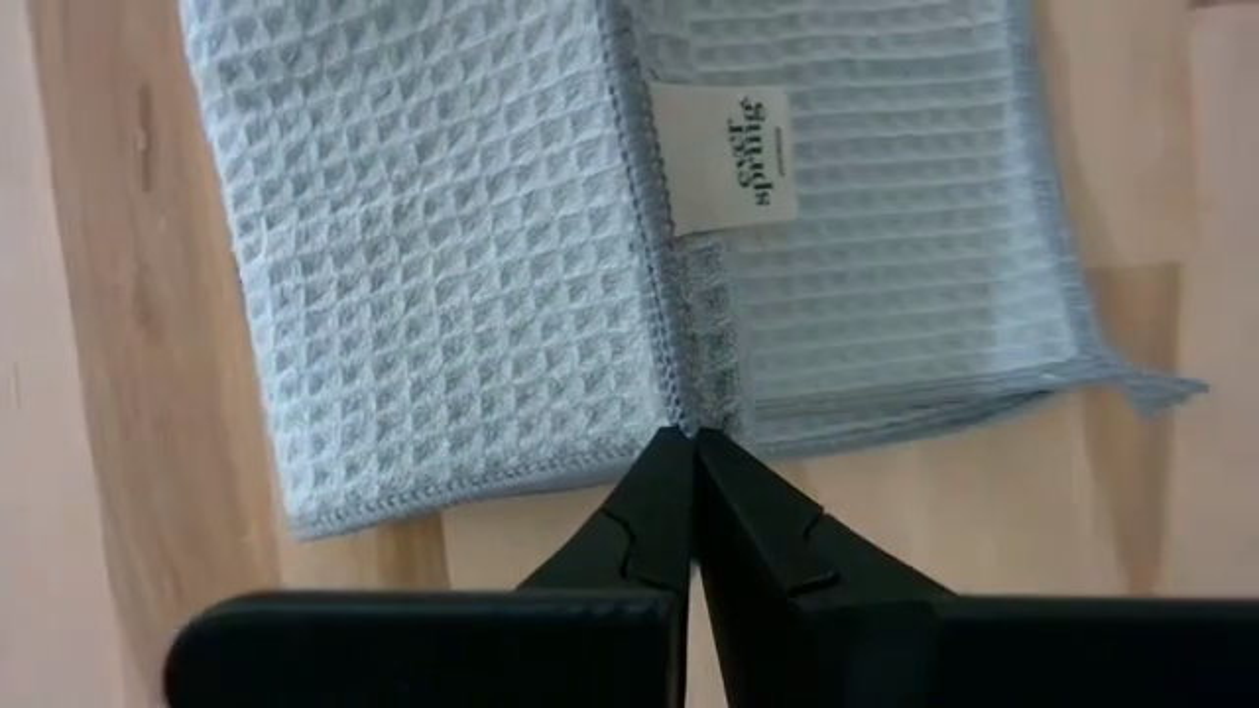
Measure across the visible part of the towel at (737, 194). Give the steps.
Physical span ≈ 22.8 cm
Opposite edges: (239, 270), (1046, 147)
Apparent span = √((1046 - 239)² + (270 - 147)²) = 816 px
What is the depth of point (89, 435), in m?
0.170
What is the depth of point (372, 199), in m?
0.154
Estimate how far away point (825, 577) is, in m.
0.060
